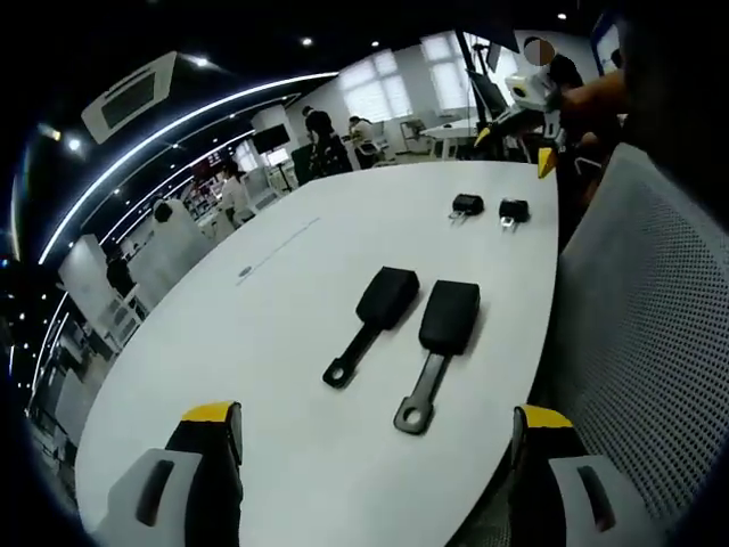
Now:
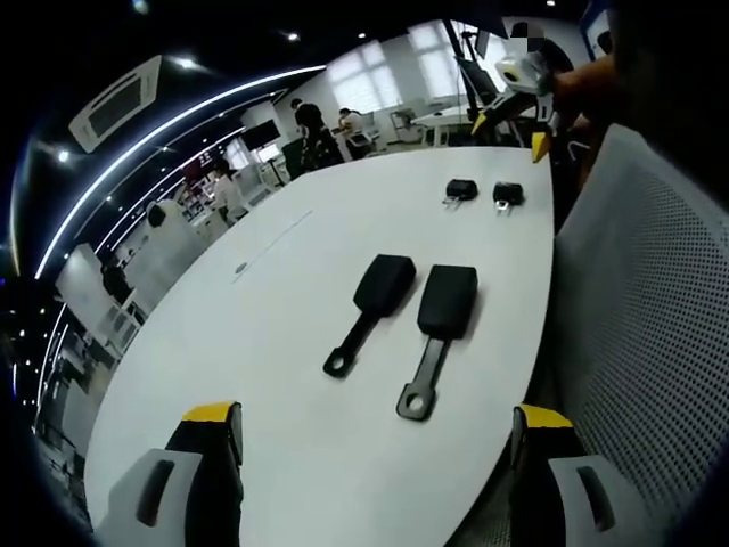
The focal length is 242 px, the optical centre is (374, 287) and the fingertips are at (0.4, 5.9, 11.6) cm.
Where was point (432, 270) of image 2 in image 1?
[435, 285]
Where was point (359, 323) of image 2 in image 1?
[360, 334]
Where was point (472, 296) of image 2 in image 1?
[474, 313]
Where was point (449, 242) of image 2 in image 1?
[453, 257]
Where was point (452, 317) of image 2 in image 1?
[454, 332]
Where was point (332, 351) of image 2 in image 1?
[332, 361]
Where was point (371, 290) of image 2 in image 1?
[374, 302]
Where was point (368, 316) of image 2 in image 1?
[370, 328]
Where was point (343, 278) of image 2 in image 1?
[345, 287]
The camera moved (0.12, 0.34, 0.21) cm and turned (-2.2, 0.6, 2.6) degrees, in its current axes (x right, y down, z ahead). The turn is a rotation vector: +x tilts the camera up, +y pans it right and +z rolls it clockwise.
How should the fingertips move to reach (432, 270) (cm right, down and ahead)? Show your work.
Match in image 1: (435, 285)
Lens distortion: small
Corrected for the turn = (435, 285) rotated by (2.2, -0.6, -2.6) degrees = (432, 273)
Shift in y = 273 - 270 = 3 px, too small to triangulate
Depth ≈ 25.5 cm
Right of the camera = (x - centre x) * depth / focal length = (432 - 374) * 25.5 / 242 = 6.1 cm
Down from the camera = (y - centre y) * depth / focal length = (270 - 287) * 25.5 / 242 = -1.8 cm
Offset = (right, down, depth) - fingertips = (6.1, -1.8, 25.5) - (0.4, 5.9, 11.6) = (5.7, -7.7, 13.9) cm
Between the fingers? no
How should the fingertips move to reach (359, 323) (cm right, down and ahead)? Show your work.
Match in image 1: (360, 334)
Lens distortion: small
Corrected for the turn = (360, 334) rotated by (2.2, -0.6, -2.6) degrees = (359, 325)
Shift in y = 325 - 323 = 2 px, too small to triangulate
Depth ≈ 26.6 cm
Right of the camera = (x - centre x) * depth / focal length = (359 - 374) * 26.6 / 242 = -1.6 cm
Down from the camera = (y - centre y) * depth / focal length = (323 - 287) * 26.6 / 242 = 4.0 cm
Offset = (right, down, depth) - fingertips = (-1.6, 4.0, 26.6) - (0.4, 5.9, 11.6) = (-2.0, -1.9, 15.0) cm
Between the fingers? no
